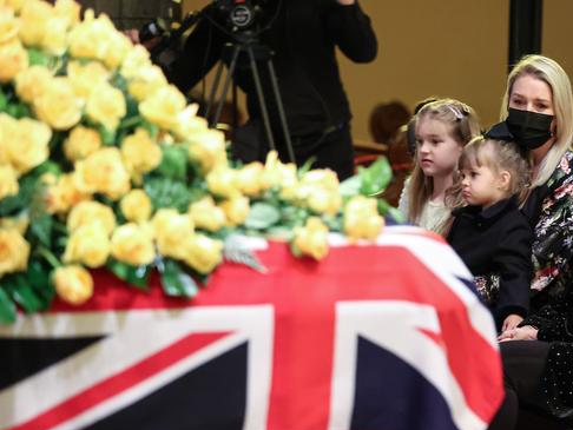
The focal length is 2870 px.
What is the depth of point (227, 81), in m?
7.176
